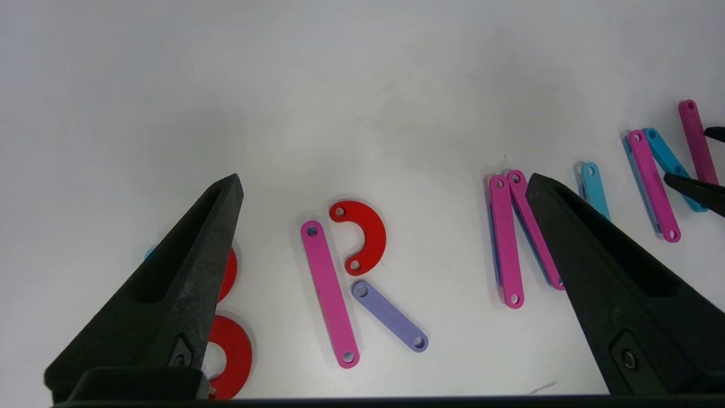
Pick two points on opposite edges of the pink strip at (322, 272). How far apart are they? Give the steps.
Physical size ≈ 13.1 cm
Edge pixels: (308, 221), (350, 367)
Apparent size = √((350 − 308)² + (367 − 221)²) = 152 px
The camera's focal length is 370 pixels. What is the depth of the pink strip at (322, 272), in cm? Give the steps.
Depth = focal length × physical size ÷ apparent size = 370 × 13.1 ÷ 152 = 31.9 cm
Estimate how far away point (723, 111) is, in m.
0.44
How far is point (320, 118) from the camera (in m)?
0.35
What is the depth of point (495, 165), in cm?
37.5
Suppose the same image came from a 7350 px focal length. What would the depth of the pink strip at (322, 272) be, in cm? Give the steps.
Depth = focal length × physical size ÷ apparent size = 7350 × 13.1 ÷ 152 = 633.5 cm
